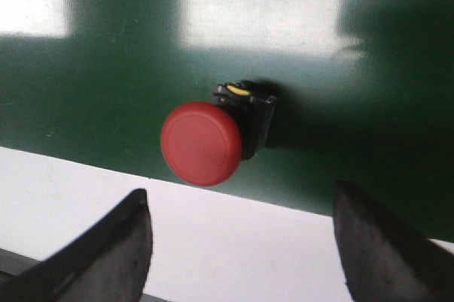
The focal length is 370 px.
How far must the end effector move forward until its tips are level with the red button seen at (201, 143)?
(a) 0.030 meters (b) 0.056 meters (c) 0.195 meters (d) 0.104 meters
b
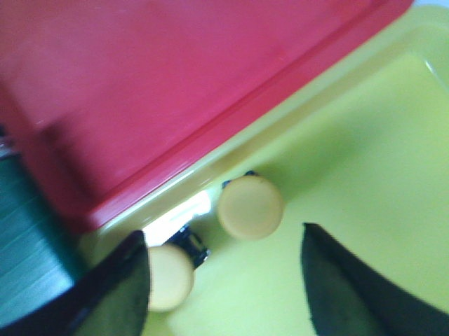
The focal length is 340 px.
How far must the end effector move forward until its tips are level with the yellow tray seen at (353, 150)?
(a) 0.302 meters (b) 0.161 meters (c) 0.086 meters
b
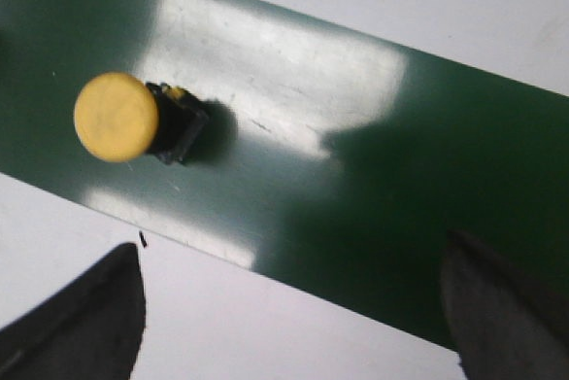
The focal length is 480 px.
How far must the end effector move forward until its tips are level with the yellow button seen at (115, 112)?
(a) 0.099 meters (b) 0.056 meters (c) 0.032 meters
a
